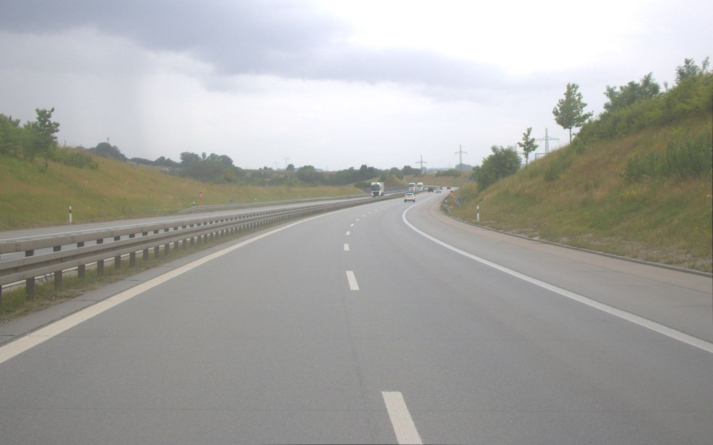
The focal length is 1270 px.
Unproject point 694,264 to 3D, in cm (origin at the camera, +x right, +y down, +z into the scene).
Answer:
(802, 110, 2994)

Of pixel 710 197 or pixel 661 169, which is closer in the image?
pixel 710 197

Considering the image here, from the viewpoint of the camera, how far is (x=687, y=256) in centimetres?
3232

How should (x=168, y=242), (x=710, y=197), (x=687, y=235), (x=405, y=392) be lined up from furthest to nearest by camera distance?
(x=710, y=197), (x=687, y=235), (x=168, y=242), (x=405, y=392)

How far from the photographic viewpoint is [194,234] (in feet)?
120

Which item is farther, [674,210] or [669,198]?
[669,198]

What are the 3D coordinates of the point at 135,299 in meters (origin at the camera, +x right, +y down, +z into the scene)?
(-3.26, 1.20, 18.98)

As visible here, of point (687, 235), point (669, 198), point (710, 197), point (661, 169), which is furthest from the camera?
point (661, 169)

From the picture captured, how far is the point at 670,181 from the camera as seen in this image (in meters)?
50.5

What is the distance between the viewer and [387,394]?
10044 mm

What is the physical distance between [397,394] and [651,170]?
48002 mm

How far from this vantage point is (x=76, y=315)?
16253mm

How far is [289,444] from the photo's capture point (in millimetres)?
7915

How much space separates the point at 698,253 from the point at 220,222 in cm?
1727

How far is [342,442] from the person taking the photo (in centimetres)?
806

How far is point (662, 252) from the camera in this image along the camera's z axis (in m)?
35.0

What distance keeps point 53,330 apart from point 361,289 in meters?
8.22

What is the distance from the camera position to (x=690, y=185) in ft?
155

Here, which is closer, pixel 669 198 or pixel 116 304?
pixel 116 304

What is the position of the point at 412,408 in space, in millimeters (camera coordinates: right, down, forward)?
(430, 1412, 9467)

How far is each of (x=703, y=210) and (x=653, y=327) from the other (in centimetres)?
2634

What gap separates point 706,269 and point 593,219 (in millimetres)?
25429

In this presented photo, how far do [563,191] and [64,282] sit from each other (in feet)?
194
